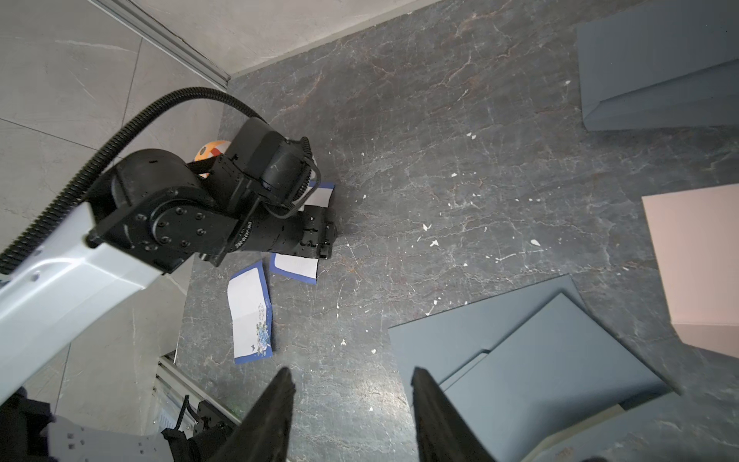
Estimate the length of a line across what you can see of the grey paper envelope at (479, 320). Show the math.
True size ≈ 21.3 cm
Endpoints: (398, 367), (556, 277)
Size in the image = √((556 - 398)² + (367 - 277)²) = 182 px
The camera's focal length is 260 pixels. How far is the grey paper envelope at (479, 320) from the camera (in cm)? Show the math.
Depth = focal length × true size / size in the image = 260 × 21.3 / 182 = 30.4 cm
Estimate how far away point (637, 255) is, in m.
0.248
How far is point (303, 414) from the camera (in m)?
0.418
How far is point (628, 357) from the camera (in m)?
0.240
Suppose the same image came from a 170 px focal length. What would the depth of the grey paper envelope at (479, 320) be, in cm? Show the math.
Depth = focal length × true size / size in the image = 170 × 21.3 / 182 = 19.9 cm
